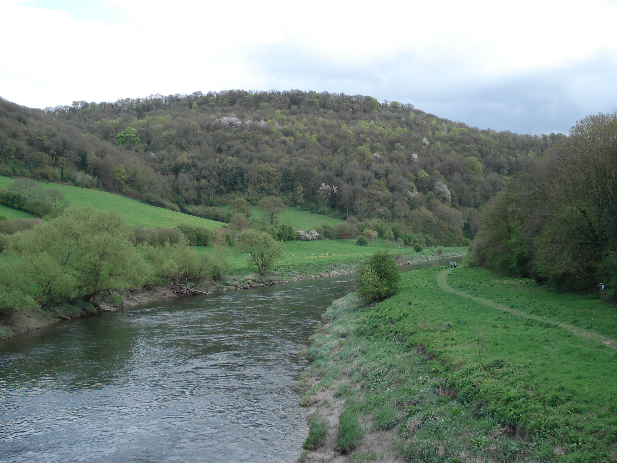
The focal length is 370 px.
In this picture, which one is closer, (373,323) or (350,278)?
(373,323)

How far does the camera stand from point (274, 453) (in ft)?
37.1

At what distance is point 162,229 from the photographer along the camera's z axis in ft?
202

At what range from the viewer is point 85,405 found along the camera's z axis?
1511 cm

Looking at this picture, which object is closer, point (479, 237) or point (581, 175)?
point (581, 175)

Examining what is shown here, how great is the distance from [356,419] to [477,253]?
4535 centimetres

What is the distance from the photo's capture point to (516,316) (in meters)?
18.6

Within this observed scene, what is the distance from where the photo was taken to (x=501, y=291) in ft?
94.0

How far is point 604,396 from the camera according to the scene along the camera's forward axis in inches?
357

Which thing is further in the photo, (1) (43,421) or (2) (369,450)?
(1) (43,421)

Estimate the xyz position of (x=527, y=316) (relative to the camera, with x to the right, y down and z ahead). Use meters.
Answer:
(11.17, 4.32, 18.88)

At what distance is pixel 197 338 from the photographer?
981 inches

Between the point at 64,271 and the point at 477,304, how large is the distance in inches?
1333

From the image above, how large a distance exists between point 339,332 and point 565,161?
18807 mm

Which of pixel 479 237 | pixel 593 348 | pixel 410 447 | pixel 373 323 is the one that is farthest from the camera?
pixel 479 237

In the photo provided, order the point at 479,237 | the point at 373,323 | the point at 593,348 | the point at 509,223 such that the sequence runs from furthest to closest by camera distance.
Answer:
the point at 479,237 → the point at 509,223 → the point at 373,323 → the point at 593,348

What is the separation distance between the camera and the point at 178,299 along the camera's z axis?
1746 inches

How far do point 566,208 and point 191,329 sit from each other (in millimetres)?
26844

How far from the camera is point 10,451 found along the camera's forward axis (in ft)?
39.0

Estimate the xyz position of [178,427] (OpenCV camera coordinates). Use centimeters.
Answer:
(-460, 693, 1309)

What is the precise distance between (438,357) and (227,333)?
15.9 m

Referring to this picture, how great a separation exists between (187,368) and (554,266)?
2281 cm

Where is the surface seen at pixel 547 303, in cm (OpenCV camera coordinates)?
(1413, 425, 2181)
